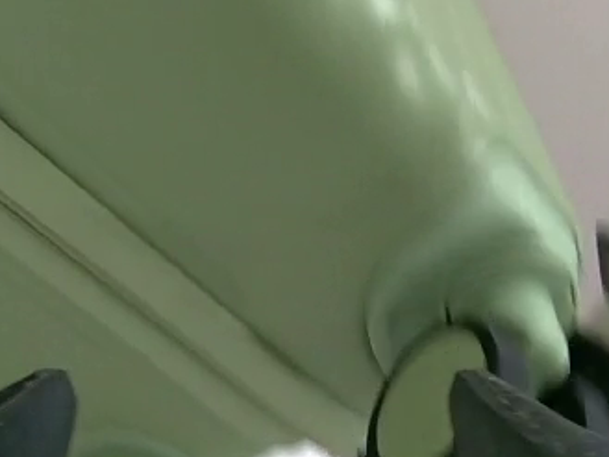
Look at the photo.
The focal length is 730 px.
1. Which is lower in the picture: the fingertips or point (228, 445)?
point (228, 445)
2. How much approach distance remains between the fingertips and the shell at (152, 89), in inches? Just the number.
3.7
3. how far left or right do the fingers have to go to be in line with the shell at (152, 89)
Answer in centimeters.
left by 3.2
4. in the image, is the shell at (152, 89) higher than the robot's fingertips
yes
